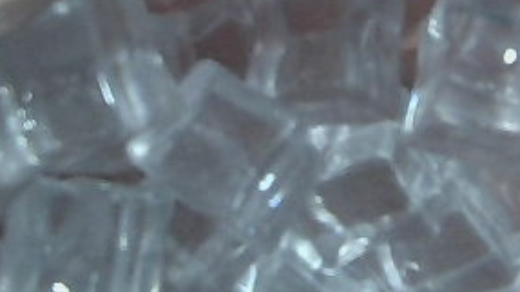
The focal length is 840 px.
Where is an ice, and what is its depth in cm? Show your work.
Position in the image: (328, 22)
Edge pixels: (254, 44), (399, 44)
Size in pixels = 399 - 254 = 145 px
Physical size ~ 2.4 cm
Depth = focal length * physical size / size in pixels = 840 * 2.4 / 145 = 13.9 cm
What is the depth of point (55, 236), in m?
0.135
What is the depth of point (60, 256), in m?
0.137
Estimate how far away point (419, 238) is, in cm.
15.4
